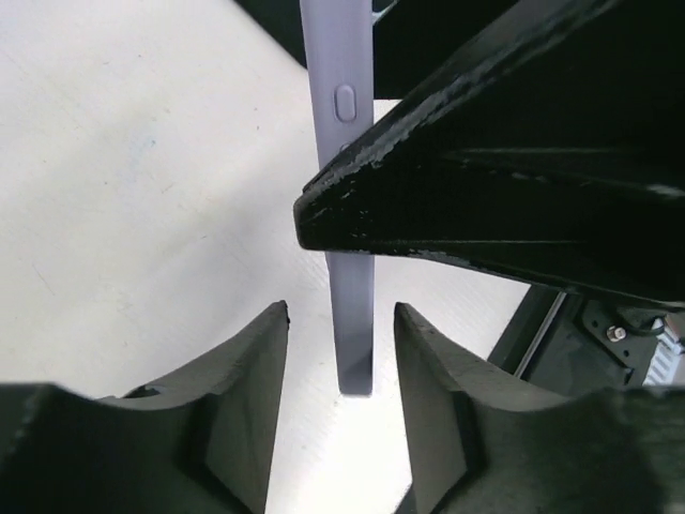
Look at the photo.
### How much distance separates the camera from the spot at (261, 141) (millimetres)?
Approximately 326 millimetres

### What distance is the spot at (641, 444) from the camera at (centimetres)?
Approximately 3.2 centimetres

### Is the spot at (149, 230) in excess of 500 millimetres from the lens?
No

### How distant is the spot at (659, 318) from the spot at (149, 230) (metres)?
Approximately 0.440 metres

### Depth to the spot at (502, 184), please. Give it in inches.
Approximately 3.1 inches

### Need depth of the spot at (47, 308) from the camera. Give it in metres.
Approximately 0.255 metres

